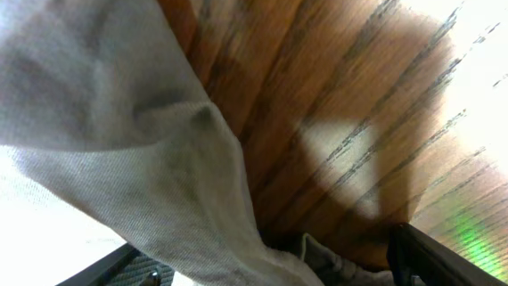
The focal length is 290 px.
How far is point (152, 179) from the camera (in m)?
0.060
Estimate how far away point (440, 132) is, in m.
0.067
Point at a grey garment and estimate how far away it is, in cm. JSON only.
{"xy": [113, 127], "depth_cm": 5.6}
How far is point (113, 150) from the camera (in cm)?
5.6
